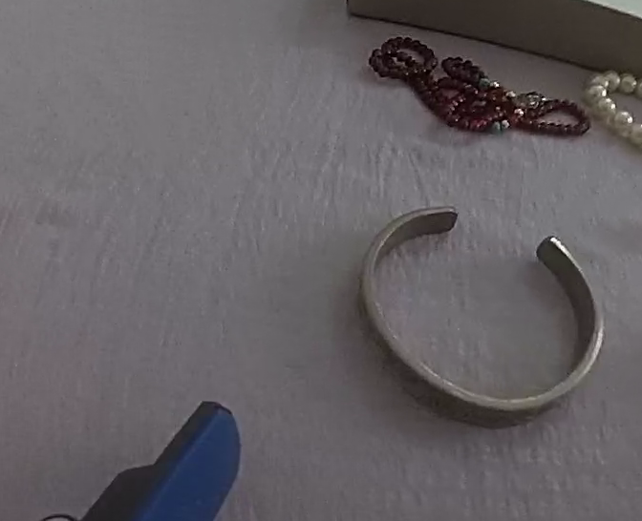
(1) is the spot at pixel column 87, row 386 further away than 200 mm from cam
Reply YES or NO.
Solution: NO.
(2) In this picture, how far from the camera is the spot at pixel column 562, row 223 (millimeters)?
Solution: 180 mm.
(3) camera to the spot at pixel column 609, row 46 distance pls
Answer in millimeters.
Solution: 228 mm.
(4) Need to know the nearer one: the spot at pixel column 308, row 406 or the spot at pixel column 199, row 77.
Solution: The spot at pixel column 308, row 406.
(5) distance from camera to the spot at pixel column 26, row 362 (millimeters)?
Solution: 137 mm.
